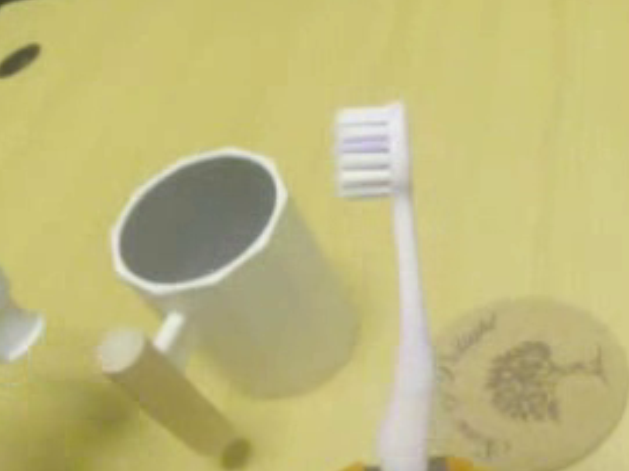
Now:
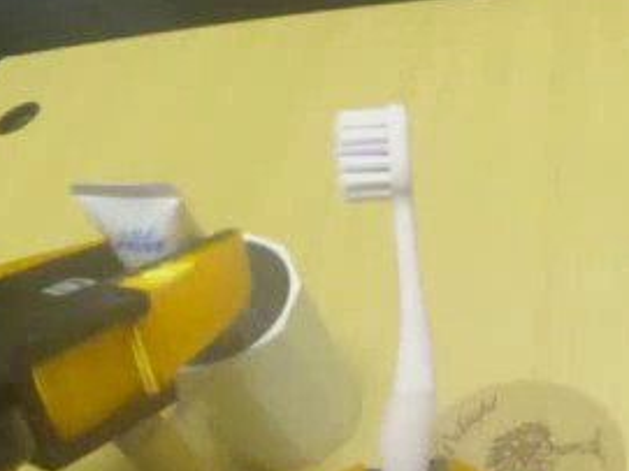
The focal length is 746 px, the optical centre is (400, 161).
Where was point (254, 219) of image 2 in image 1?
[246, 142]
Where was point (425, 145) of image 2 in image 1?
[424, 83]
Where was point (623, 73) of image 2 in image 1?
out of view
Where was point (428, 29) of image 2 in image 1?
out of view
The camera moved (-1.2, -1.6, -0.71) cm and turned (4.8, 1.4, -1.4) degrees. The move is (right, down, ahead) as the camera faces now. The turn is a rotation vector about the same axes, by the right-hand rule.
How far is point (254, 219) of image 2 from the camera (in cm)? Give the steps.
Match in image 1: (246, 142)
Lens distortion: too large to triangulate
Depth by eye ≈ 46.6 cm
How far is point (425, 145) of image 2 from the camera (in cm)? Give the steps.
Match in image 1: (424, 83)
Lens distortion: too large to triangulate
Depth by eye ≈ 49.3 cm
